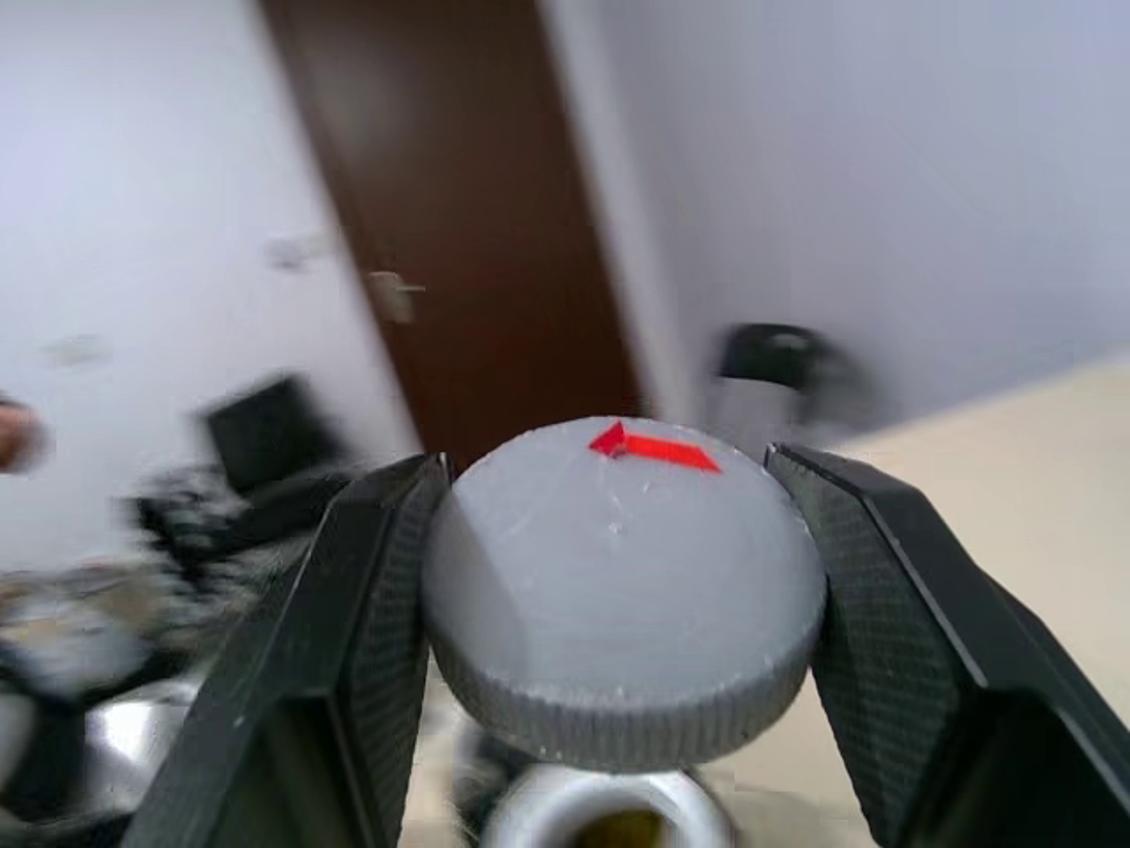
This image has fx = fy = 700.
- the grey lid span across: 5 cm
